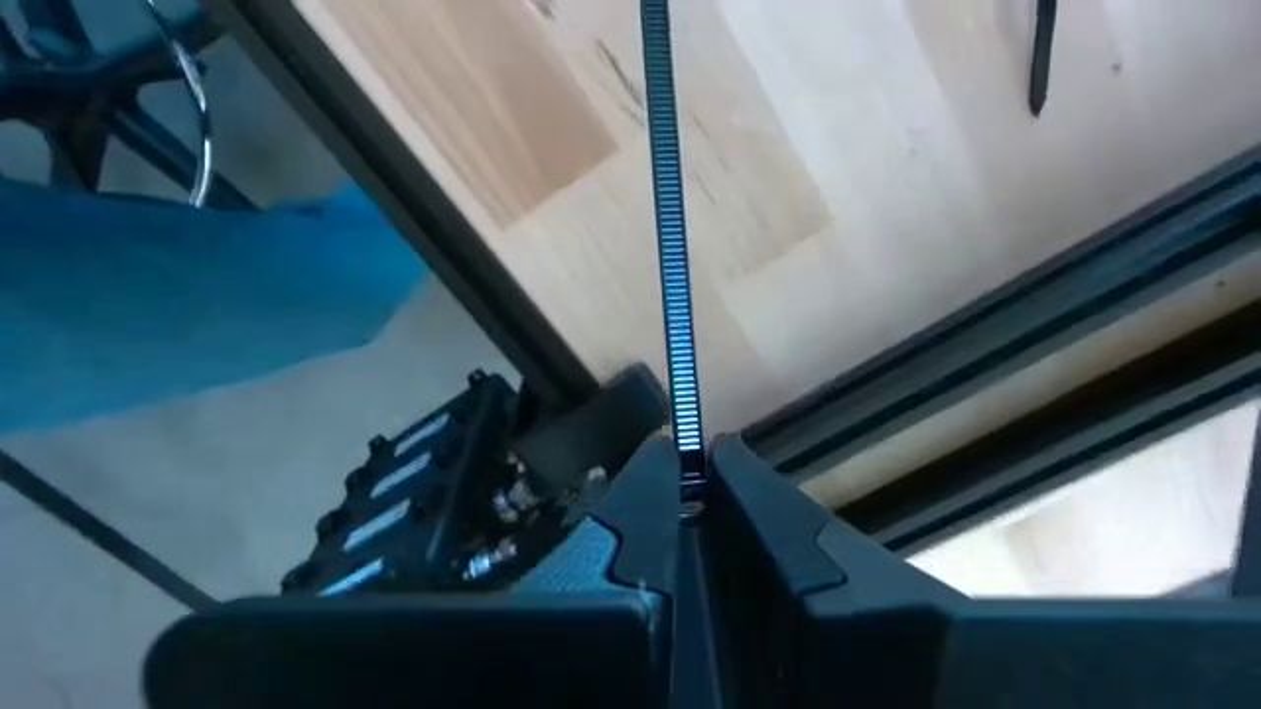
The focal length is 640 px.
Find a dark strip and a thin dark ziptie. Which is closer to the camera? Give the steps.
Dark strip: at (1179, 385), depth ≈ 20.1 cm
Thin dark ziptie: at (690, 422), depth ≈ 9.7 cm
Comparison: 9.7 < 20.1
Answer: thin dark ziptie
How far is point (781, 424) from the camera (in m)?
0.23
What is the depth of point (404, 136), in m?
0.19
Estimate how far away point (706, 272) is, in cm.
20.7
